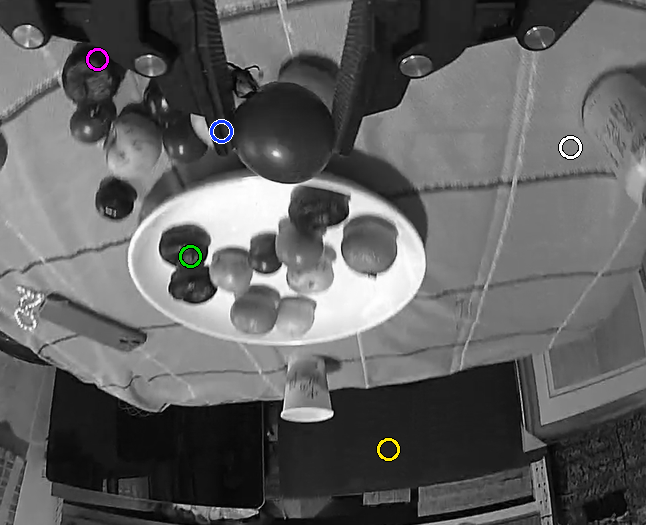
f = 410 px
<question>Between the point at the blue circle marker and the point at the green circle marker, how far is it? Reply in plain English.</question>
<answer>I'd say 23.4 centimeters.</answer>
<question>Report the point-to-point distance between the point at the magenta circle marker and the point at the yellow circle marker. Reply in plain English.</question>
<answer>Just about 130.9 centimeters.</answer>
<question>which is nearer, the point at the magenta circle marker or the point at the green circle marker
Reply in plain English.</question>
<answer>The point at the magenta circle marker is the nearer one.</answer>
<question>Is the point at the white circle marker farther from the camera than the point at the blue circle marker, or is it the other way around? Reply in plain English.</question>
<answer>It would be the point at the white circle marker.</answer>
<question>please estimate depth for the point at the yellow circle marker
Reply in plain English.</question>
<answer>It's about 122.4 centimeters away.</answer>
